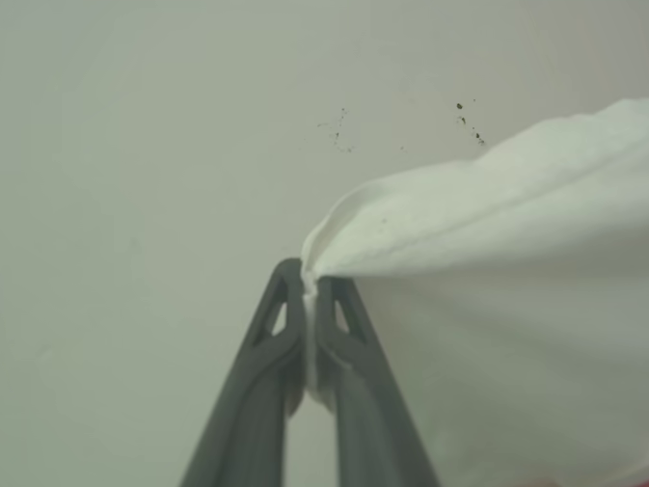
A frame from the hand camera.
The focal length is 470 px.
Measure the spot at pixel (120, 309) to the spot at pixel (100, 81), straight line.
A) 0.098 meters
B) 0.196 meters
B

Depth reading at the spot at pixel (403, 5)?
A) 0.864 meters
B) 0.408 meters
B

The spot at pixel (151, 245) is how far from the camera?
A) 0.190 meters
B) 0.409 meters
B

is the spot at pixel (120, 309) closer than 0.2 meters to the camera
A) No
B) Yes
A

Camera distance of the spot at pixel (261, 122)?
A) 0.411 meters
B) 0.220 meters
A

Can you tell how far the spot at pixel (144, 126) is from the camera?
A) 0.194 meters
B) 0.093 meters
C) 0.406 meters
C

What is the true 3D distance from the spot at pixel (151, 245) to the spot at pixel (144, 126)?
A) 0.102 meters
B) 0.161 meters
A

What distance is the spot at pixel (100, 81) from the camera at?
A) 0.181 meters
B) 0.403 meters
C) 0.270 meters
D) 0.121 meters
B

